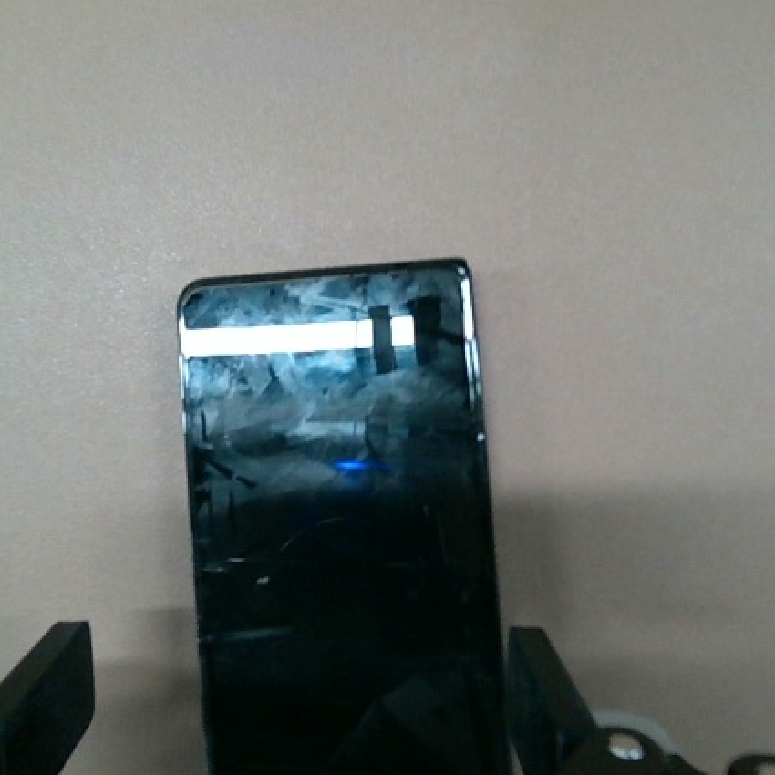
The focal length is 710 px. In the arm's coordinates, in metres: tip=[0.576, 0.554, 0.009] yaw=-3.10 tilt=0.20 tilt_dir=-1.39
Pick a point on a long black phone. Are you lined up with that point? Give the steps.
Long black phone: at (338, 549)
Where the gripper would land: (308, 637)
Error right in the picture ≈ 0.007 m
Error up in the picture ≈ 0.021 m
Picture right, in the arm's axes = (cos(yaw), sin(yaw)) = (cos(-3.10), sin(-3.10)) = (-0.999, -0.042)
Picture up, in the arm's axes = (-sin(yaw), cos(yaw)) = (0.042, -0.999)
Move = error right * picture right + error up * picture up = 0.007 * (-0.999, -0.042) + 0.021 * (0.042, -0.999) = (-0.006, -0.021) m
Goal = tip + move = (0.576, 0.554) + (-0.006, -0.021) = (0.570, 0.533) m
Length of the move = sqrt((-0.006)^2 + (-0.021)^2) = 0.022 m
Lined up (within 0.02 m)? 0.022 >= 0.02, so no
